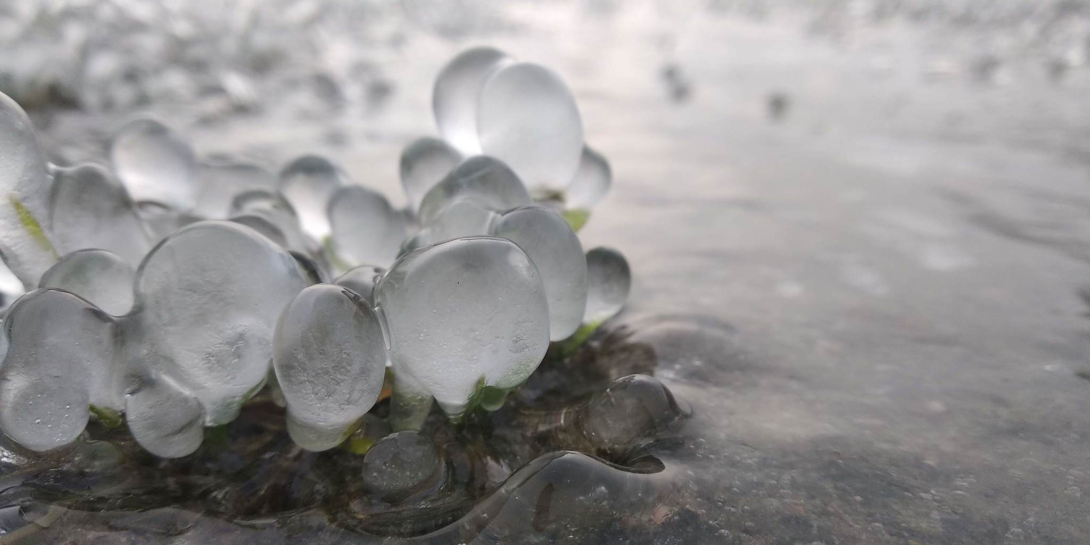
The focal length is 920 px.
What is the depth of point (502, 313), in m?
0.085
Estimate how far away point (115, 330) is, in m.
0.086
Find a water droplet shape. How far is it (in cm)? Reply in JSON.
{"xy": [214, 310], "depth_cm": 8.6}
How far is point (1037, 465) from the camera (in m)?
0.094
